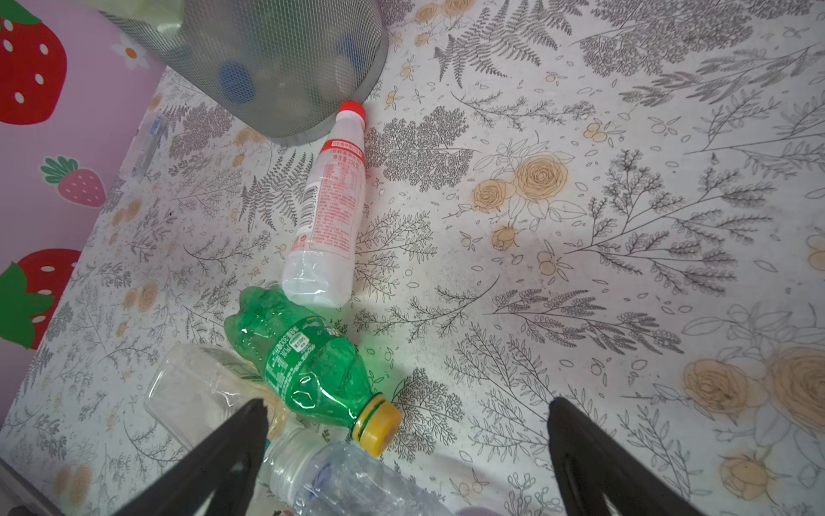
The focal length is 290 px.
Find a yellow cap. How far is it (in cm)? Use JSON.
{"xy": [379, 420], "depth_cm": 18.6}
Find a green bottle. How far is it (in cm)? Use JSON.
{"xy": [307, 362], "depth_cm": 19.7}
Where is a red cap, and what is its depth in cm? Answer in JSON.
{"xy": [350, 106], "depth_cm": 30.6}
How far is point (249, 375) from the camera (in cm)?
24.3
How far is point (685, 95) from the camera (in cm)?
21.3
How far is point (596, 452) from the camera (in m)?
0.071
